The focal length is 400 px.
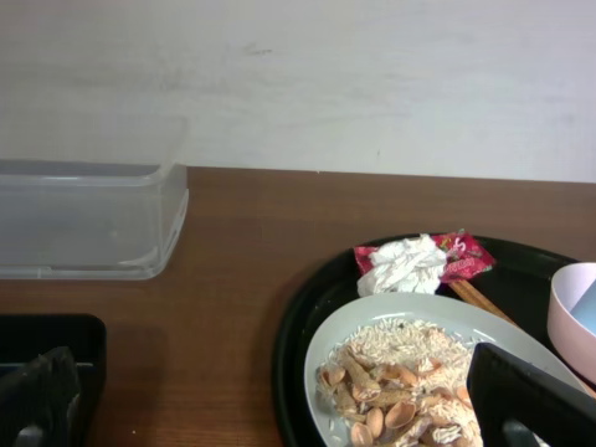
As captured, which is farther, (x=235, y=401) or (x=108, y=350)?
(x=108, y=350)

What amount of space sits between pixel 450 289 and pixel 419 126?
0.291m

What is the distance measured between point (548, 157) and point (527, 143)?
43mm

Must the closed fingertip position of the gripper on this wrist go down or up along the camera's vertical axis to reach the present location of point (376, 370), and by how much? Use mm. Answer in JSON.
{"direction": "down", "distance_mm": 65}

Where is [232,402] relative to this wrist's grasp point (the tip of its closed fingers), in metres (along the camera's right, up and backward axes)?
(-0.039, -0.089, -0.177)

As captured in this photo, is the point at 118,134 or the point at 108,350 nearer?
the point at 108,350

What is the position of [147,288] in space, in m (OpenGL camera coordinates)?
(-0.140, -0.060, -0.365)

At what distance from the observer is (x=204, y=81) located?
0.553 metres

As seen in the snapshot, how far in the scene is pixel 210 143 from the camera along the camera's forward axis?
0.597 m

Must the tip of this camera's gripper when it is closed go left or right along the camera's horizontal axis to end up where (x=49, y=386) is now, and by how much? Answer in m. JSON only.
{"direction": "left", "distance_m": 0.046}

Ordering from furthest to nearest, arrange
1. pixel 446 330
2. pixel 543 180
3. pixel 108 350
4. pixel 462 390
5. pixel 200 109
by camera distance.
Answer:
1. pixel 543 180
2. pixel 200 109
3. pixel 446 330
4. pixel 108 350
5. pixel 462 390

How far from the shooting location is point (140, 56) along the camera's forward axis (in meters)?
0.534

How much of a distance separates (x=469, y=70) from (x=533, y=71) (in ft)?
0.283

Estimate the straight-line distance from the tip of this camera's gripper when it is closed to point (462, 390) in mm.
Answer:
216

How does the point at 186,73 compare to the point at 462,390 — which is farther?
the point at 186,73

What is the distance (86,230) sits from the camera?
36.0 cm

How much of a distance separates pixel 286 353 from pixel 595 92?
0.579m

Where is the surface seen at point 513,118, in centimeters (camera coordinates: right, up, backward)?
(30.9, 15.1, -59.4)

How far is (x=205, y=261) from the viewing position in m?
0.408

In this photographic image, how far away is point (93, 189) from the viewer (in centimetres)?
32.1

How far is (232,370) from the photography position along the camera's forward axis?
0.969ft

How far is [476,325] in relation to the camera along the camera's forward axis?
333mm

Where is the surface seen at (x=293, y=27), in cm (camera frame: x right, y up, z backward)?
(-0.6, 25.5, -52.4)

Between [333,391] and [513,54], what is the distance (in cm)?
51.3

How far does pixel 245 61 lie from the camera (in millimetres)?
542

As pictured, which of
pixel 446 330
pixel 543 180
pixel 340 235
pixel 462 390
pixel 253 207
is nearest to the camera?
pixel 462 390

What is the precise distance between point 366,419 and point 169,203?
25.9 cm
